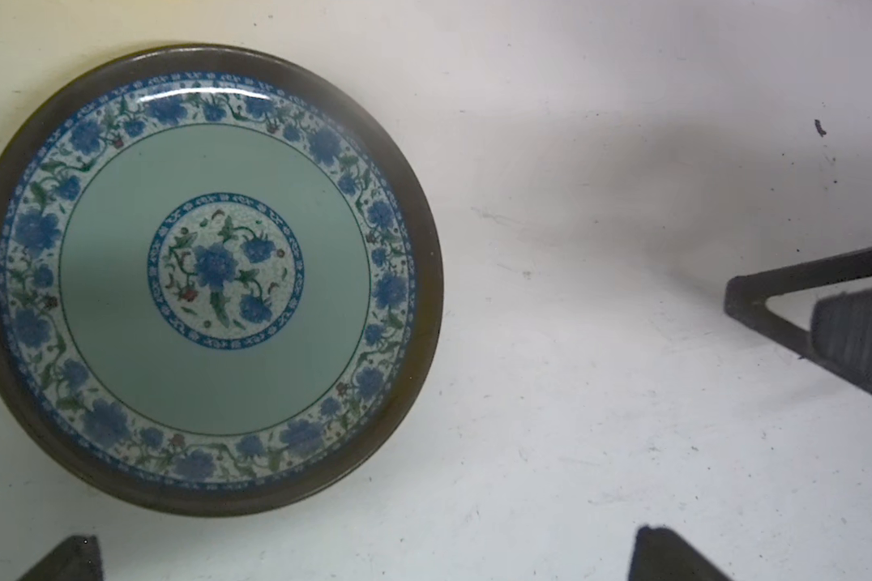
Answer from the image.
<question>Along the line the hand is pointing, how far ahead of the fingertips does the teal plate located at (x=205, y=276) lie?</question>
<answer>Measured along the approach axis, the fingertips are short of the teal plate located at (x=205, y=276) by 10.5 centimetres.</answer>
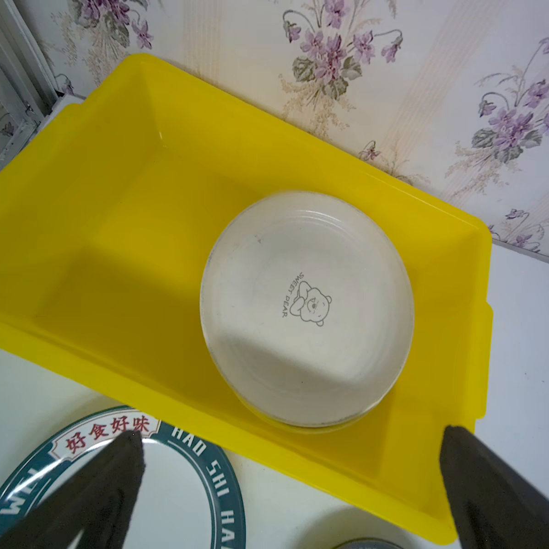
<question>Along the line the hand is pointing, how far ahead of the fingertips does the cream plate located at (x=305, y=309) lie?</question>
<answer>Measured along the approach axis, the fingertips are short of the cream plate located at (x=305, y=309) by 19.1 centimetres.</answer>
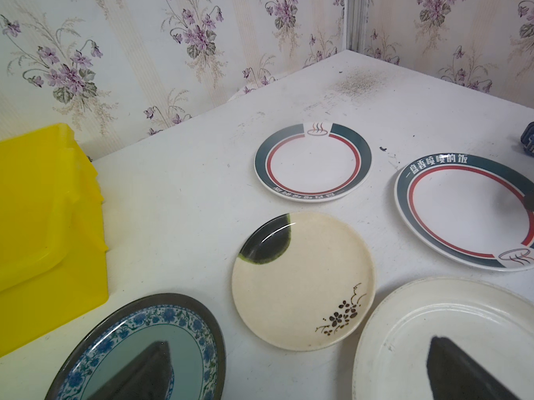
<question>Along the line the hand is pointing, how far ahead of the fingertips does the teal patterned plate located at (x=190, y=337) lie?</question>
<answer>Measured along the approach axis, the fingertips are short of the teal patterned plate located at (x=190, y=337) by 11.5 centimetres.</answer>
